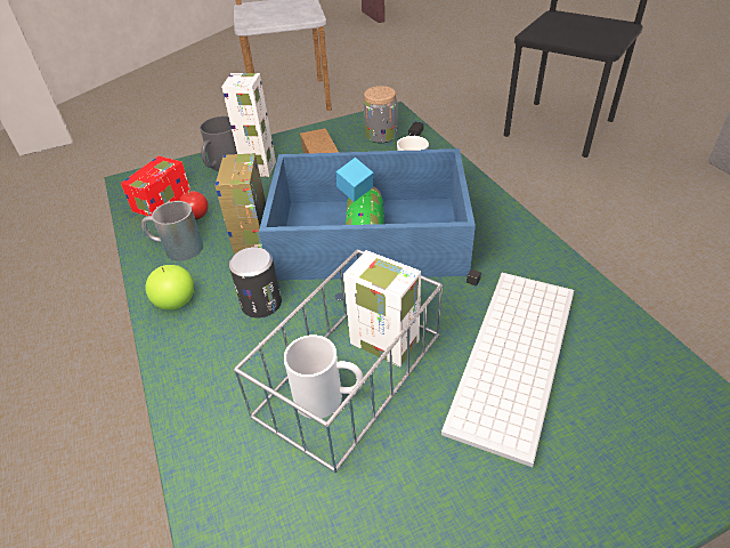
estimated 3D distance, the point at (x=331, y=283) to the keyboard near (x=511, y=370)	37.0 cm.
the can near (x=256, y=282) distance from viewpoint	92.1 cm.
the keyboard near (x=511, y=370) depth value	85.3 cm.
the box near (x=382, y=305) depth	81.3 cm.
